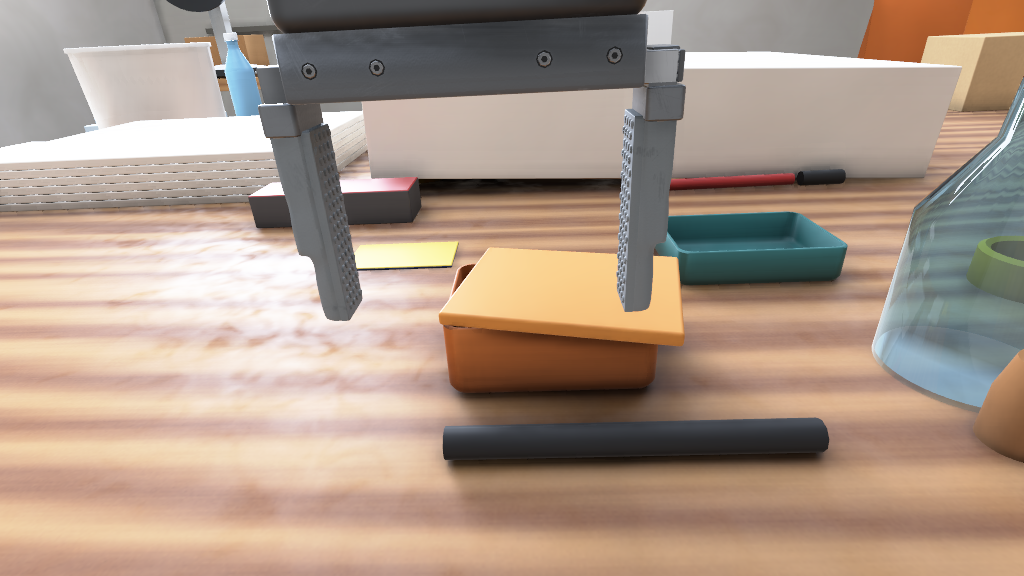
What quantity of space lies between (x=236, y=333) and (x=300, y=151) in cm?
24.8

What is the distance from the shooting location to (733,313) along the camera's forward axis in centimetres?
37.1

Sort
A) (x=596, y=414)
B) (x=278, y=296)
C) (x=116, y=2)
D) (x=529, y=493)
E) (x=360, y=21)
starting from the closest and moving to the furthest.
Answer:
(x=360, y=21) < (x=529, y=493) < (x=596, y=414) < (x=278, y=296) < (x=116, y=2)

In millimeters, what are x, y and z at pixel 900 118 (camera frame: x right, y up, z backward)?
(465, 203, -622)

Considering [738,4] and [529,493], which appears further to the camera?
[738,4]

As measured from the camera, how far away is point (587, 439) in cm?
24.5

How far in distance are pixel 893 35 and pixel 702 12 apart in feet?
3.945

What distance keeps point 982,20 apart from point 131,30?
3934 millimetres

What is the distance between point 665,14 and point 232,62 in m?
2.266

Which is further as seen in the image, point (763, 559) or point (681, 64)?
point (763, 559)

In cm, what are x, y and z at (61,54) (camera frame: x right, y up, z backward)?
(-222.3, 115.2, -256.2)

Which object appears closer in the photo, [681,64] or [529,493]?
[681,64]

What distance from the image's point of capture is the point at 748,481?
0.235 m

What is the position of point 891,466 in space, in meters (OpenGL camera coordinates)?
(0.175, -0.082, -0.239)

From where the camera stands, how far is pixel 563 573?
19.9 cm

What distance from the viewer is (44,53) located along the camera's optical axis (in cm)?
247.1

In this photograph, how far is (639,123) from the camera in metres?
0.174

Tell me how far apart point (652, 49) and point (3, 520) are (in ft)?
1.099

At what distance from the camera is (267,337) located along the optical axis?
0.370 metres

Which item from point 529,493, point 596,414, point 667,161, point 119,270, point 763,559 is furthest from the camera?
point 119,270

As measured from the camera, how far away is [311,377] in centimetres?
32.3

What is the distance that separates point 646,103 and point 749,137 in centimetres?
54.1

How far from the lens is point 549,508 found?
0.227 meters
